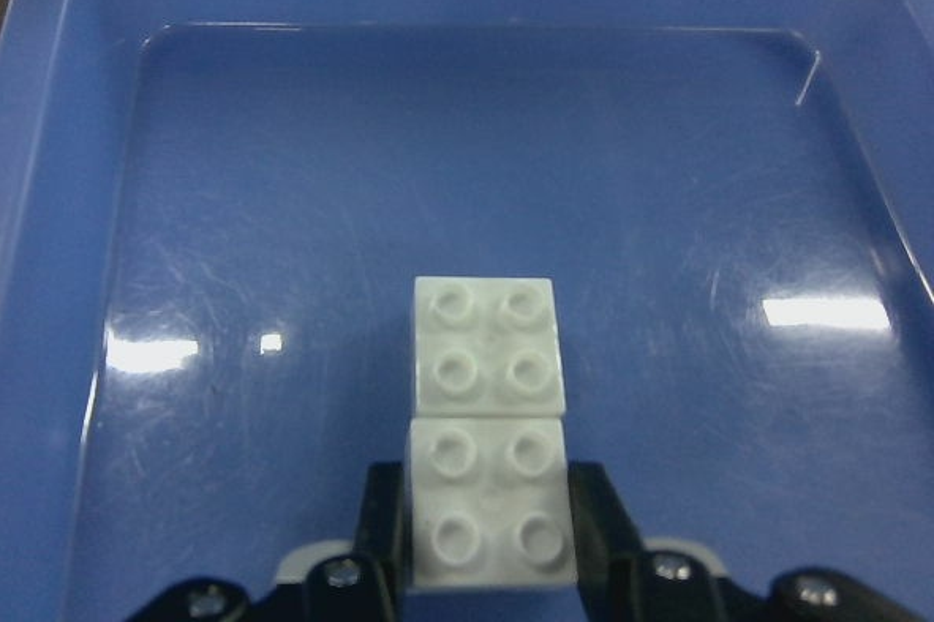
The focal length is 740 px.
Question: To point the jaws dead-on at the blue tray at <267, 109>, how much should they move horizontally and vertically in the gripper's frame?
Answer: left: 60 mm, up: 90 mm

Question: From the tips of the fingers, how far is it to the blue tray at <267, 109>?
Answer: 125 mm

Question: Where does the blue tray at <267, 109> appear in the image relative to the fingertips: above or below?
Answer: above

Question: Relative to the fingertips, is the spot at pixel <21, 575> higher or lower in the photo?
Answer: lower

